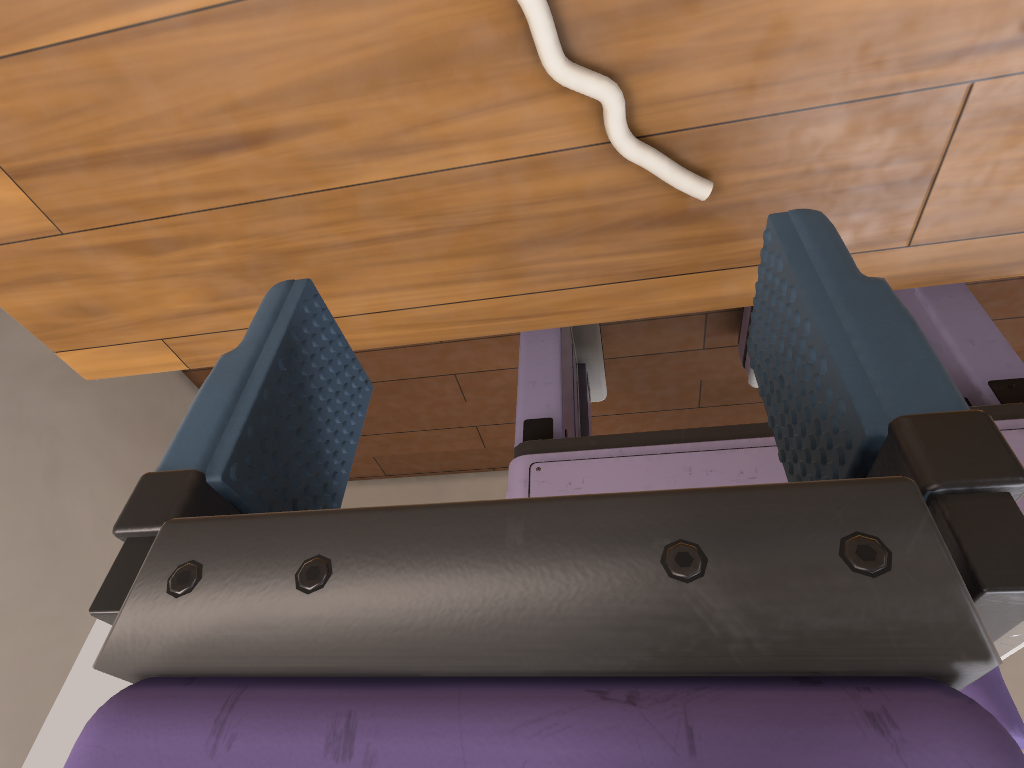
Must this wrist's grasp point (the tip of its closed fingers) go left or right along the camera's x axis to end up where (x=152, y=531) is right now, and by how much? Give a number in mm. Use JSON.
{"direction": "left", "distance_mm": 60}

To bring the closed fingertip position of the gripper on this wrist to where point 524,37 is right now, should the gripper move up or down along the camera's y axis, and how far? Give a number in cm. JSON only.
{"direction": "up", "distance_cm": 22.0}

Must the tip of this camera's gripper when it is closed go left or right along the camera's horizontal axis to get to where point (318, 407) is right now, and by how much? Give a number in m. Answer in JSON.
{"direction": "left", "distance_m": 0.048}

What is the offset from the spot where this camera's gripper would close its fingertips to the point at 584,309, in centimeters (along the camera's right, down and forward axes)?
(6.7, -5.9, 43.9)

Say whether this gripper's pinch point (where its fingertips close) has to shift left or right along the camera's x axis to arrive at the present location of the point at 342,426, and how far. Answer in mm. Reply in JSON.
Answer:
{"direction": "left", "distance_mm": 46}

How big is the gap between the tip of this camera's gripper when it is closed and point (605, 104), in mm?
331

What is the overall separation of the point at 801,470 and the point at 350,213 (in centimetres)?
47.1

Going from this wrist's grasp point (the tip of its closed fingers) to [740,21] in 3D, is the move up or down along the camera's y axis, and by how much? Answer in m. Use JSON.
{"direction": "up", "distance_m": 0.223}

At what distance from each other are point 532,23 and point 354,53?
128mm

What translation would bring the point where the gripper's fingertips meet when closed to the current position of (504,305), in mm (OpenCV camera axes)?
(-13, -63, 440)

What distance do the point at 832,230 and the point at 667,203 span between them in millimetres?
401

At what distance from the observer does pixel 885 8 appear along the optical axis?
363mm

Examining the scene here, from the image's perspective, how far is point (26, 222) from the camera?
1.703 feet

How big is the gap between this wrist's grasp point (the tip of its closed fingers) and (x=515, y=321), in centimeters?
45.8

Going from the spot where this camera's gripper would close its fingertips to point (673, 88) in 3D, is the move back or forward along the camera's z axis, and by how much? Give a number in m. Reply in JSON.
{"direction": "forward", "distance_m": 0.275}

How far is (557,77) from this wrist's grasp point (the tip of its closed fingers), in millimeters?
325

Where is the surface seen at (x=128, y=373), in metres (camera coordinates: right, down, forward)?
(-0.462, -0.013, 0.680)

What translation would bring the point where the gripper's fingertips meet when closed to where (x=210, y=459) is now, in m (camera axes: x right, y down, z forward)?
(-0.056, 0.029, -0.036)

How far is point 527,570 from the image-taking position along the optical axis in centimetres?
6.3

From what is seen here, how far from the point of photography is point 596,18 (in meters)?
0.374
